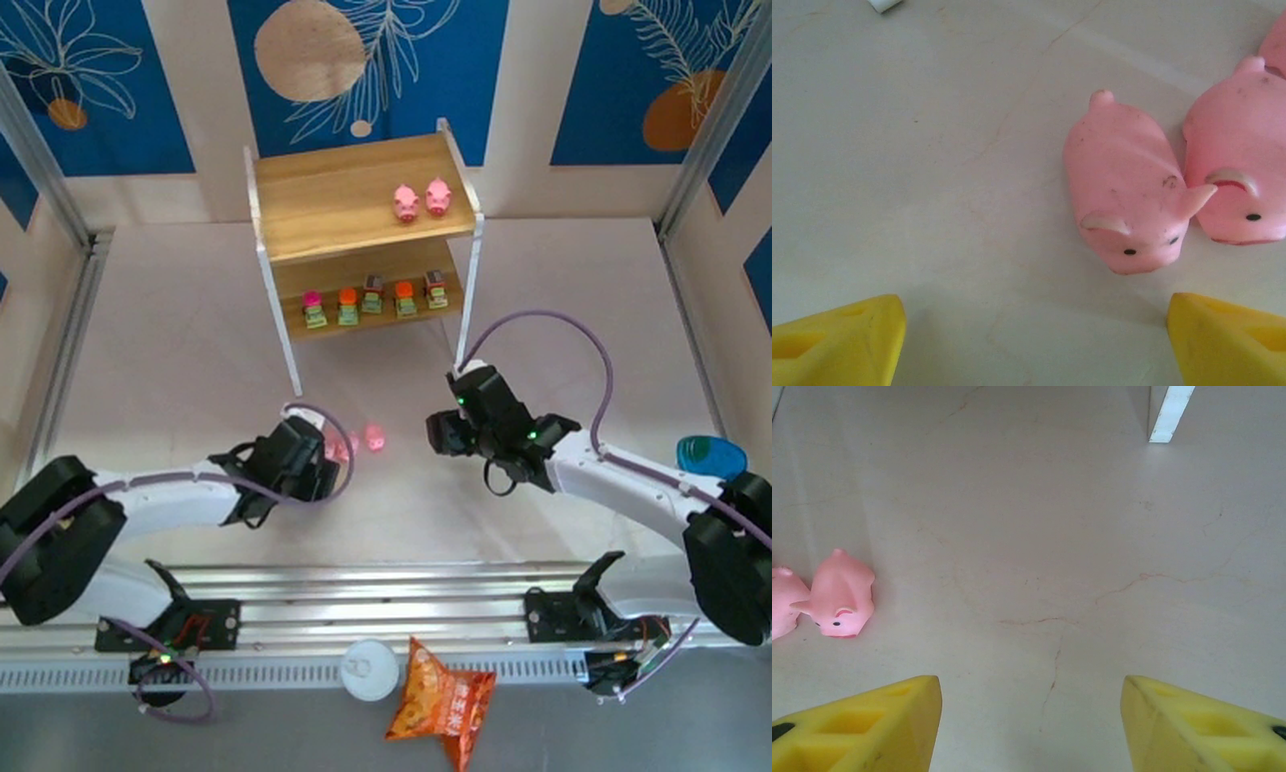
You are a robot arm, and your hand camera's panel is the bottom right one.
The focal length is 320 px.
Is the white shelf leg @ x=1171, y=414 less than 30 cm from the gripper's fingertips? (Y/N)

Y.

